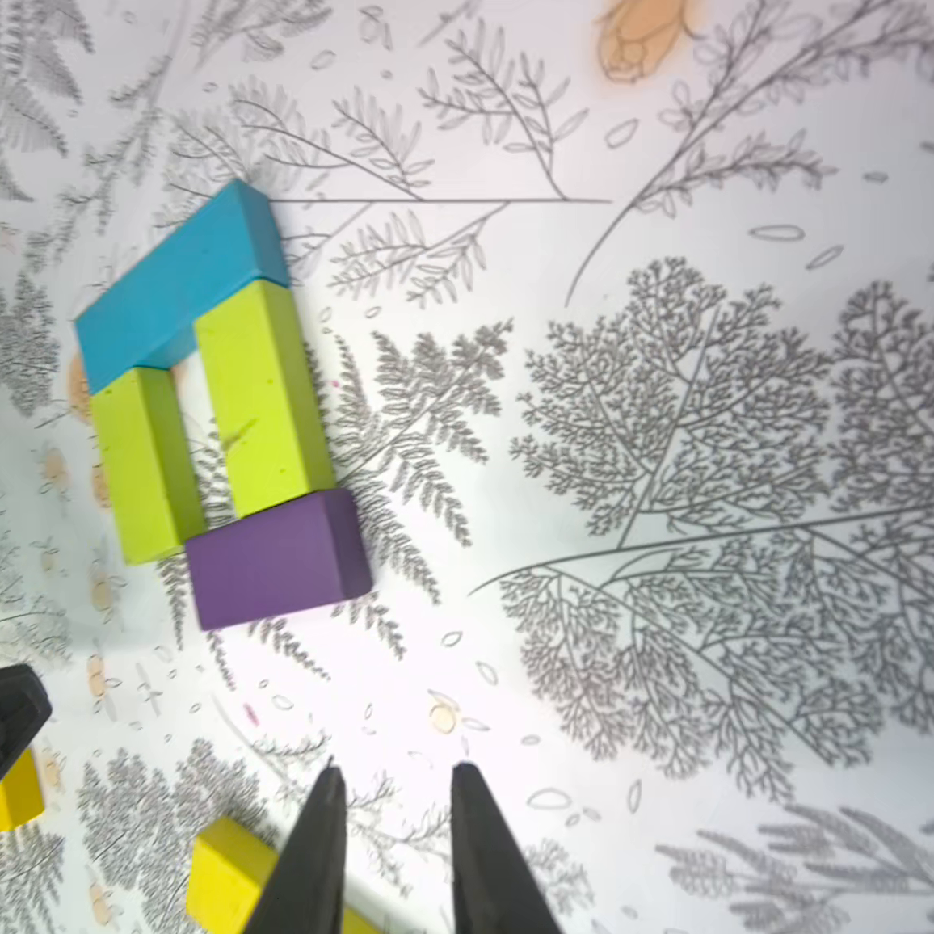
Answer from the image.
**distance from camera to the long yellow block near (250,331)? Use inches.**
Somewhere near 6.2in.

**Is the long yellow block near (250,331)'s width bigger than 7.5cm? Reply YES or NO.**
NO

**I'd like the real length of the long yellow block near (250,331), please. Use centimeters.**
It's about 5.9cm long.

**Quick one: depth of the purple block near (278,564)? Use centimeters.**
15.7cm.

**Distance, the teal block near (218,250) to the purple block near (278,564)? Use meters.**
They're about 0.089m apart.

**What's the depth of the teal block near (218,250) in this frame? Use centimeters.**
It's roughly 16.2cm from the lens.

